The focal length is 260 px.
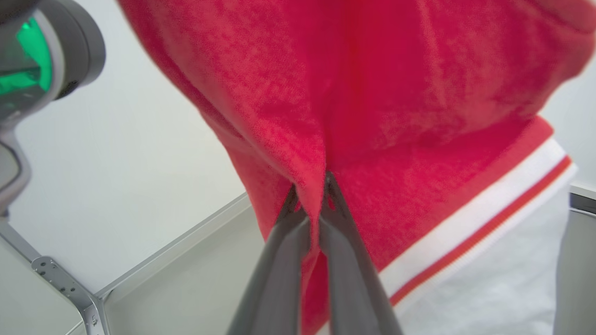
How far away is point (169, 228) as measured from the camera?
625mm

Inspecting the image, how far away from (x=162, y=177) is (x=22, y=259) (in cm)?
25.5

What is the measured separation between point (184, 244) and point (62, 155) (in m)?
0.351

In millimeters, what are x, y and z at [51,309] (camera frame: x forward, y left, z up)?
(476, 459, -265)

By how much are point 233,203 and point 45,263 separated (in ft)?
1.307

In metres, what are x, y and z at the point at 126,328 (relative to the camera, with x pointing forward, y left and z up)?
(0.529, 0.347, -0.328)

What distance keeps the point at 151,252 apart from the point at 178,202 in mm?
132

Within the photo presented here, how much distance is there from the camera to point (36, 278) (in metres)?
0.444

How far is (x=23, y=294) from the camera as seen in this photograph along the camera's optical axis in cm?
43.5

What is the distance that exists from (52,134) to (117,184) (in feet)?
0.425

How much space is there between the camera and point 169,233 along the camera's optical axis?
24.88 inches

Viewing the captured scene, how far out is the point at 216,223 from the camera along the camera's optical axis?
0.730 m

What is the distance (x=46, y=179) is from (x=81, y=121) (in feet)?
0.361

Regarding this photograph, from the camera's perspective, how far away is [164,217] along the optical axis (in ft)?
1.975

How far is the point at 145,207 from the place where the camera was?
556 millimetres

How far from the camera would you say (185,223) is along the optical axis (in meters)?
0.655

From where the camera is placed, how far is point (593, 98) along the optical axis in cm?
45.7

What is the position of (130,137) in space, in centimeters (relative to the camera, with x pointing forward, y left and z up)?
(48.3, 31.1, 5.6)
